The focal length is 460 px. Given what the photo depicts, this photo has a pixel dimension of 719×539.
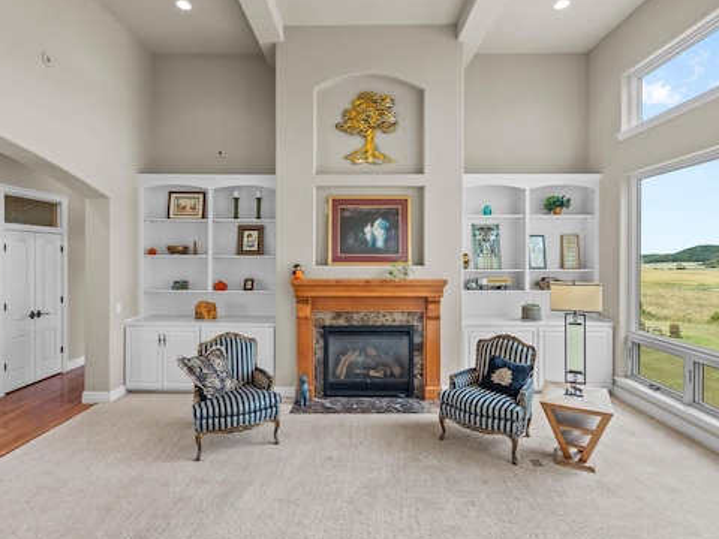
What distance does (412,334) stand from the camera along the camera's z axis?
5296 millimetres

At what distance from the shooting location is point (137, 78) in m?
5.74

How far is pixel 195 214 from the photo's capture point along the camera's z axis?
5.94m

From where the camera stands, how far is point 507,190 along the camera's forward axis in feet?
20.1

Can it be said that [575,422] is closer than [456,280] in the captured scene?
Yes

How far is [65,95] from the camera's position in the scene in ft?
14.5

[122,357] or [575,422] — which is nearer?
[575,422]

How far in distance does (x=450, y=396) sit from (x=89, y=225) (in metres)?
4.35

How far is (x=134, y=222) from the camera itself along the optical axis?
576 centimetres

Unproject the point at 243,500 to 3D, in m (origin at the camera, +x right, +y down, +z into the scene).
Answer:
(-0.79, 1.56, 3.16)

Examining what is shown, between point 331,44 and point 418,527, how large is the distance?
489cm

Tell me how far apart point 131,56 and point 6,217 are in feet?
8.24

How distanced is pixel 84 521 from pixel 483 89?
6.17 meters

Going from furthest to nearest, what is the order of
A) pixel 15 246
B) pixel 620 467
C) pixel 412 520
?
1. pixel 15 246
2. pixel 620 467
3. pixel 412 520

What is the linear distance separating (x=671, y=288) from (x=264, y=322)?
4484 millimetres

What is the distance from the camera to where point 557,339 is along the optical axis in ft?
18.2

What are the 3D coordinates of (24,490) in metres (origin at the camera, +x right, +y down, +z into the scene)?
(-2.36, 1.56, 3.29)

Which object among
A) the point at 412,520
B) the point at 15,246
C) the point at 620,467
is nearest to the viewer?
the point at 412,520

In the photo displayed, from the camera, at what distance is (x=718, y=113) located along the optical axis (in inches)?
153

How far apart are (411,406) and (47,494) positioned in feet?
10.7

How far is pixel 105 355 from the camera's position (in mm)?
5277

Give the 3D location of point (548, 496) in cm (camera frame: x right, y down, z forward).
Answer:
(130, 156, 320)

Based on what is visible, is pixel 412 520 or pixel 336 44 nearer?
pixel 412 520
